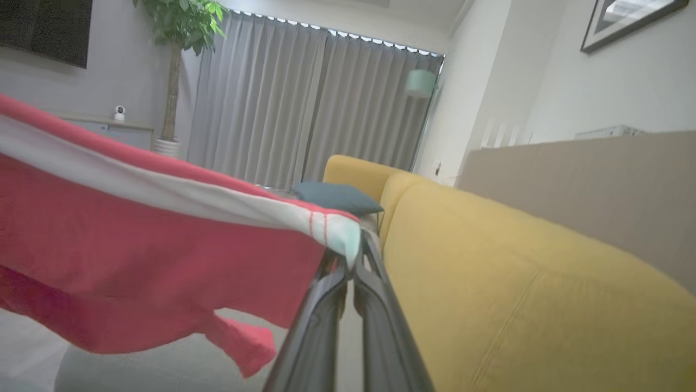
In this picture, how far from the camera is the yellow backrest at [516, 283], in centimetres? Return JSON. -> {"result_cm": 31.0}
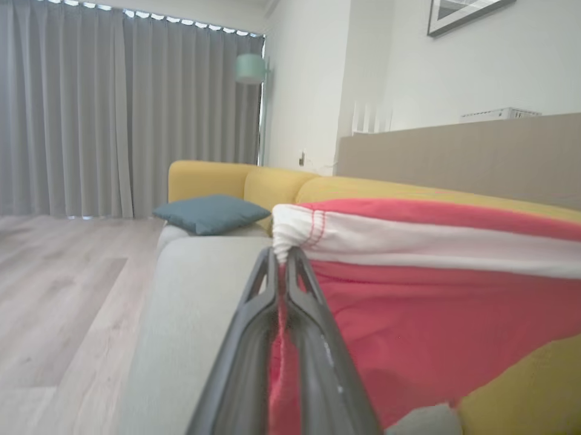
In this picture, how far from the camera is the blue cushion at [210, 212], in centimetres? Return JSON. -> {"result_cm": 149.1}
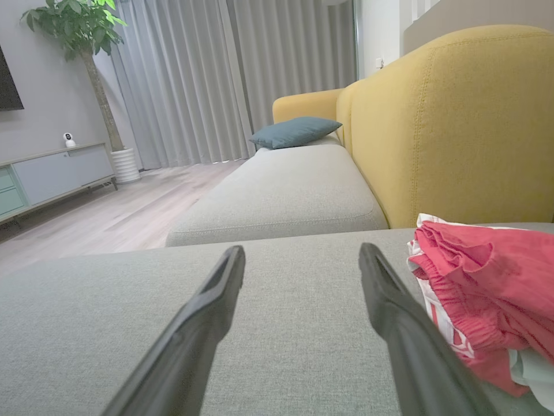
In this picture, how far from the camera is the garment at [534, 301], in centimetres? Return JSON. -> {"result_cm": 15.0}
